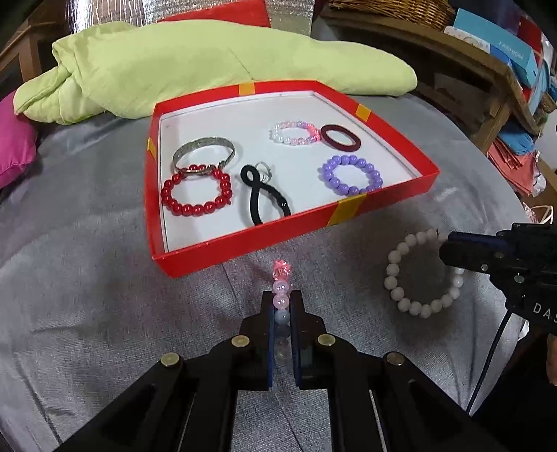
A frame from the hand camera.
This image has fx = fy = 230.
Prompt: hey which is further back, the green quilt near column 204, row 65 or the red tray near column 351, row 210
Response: green quilt

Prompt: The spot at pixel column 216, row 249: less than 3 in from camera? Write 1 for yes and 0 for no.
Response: 0

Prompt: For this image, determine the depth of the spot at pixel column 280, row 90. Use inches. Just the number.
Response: 12.8

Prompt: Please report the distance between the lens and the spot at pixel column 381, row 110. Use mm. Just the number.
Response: 361

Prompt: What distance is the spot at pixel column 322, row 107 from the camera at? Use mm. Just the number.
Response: 311

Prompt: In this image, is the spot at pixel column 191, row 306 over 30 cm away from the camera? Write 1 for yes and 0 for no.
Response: 0

